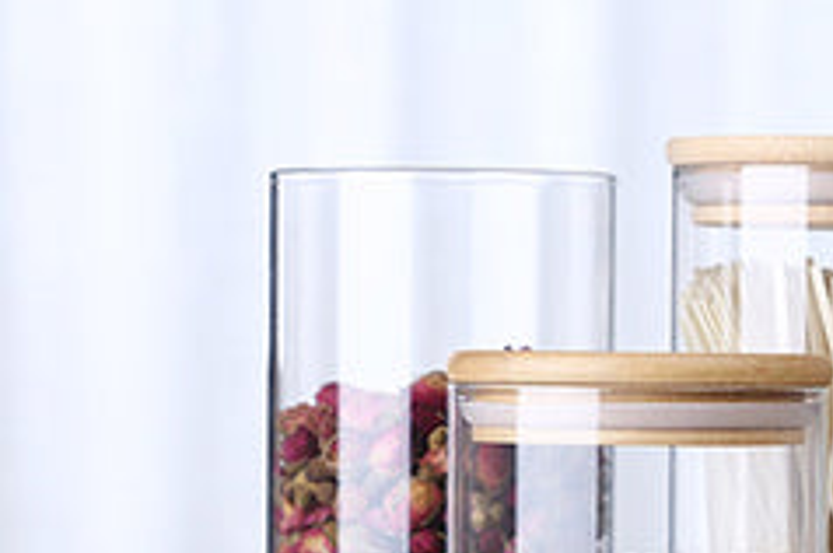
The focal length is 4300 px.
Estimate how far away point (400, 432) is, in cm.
105.9
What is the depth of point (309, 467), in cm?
106.5
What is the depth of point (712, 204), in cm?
108.8
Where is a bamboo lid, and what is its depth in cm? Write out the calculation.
Pixel: (645, 372)
Endpoints: (449, 365), (831, 376)
Span in the image = √((831 - 449)² + (376 - 365)²) = 382 px
Real span ≈ 8.9 cm
Depth = focal length × real span / span in the image = 4300 × 8.9 / 382 = 100.2 cm
